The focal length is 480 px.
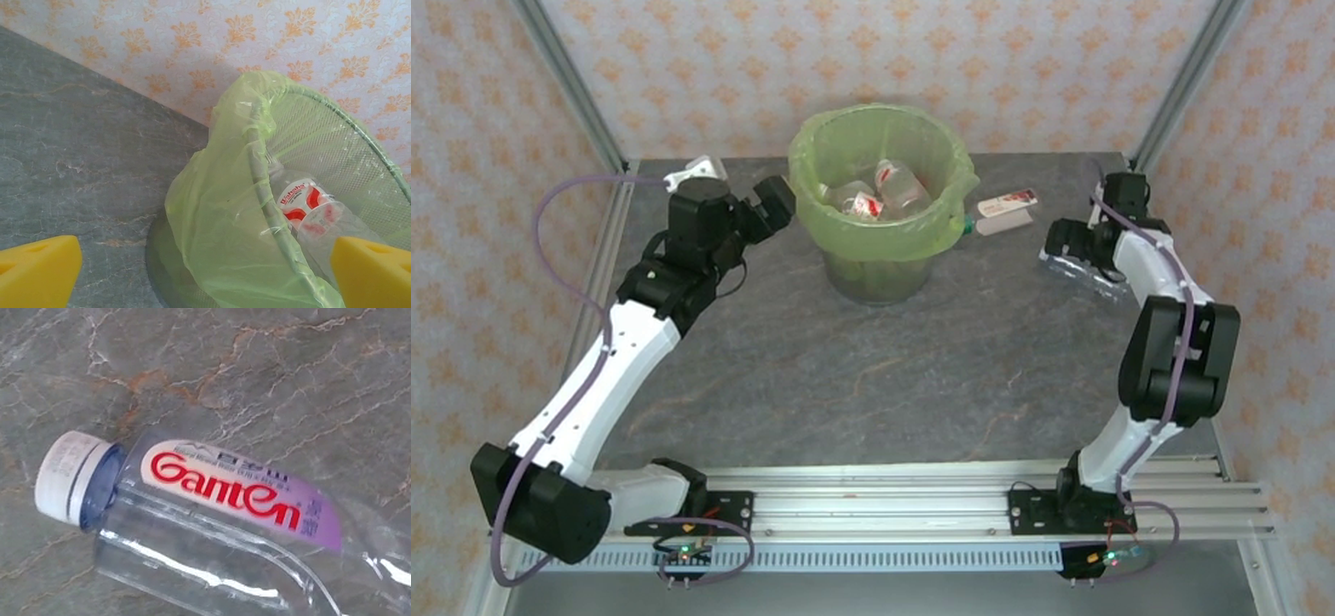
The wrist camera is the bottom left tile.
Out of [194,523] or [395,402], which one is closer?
[194,523]

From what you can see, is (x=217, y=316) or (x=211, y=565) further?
(x=217, y=316)

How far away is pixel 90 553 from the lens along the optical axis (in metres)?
0.195

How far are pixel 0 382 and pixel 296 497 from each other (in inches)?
5.49

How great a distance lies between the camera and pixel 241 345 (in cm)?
19.9

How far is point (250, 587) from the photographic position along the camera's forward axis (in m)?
0.144

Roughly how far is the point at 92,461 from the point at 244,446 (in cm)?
6.6

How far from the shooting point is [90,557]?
0.640 feet

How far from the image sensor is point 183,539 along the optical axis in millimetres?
143

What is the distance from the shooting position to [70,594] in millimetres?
194

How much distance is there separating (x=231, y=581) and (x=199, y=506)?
0.025 m

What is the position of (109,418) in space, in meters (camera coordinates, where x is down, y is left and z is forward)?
(-0.019, 0.041, 0.200)

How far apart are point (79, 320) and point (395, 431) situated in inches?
5.57

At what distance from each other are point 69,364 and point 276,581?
12.7cm

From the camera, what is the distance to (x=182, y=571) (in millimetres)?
146

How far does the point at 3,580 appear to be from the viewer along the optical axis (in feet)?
0.645

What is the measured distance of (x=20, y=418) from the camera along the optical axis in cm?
20.3

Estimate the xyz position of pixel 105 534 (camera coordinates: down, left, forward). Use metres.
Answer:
(0.023, 0.031, 0.148)

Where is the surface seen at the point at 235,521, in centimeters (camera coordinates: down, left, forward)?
(1.7, -0.9, 14.0)

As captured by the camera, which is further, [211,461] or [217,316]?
[217,316]

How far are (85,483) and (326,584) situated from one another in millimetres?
82
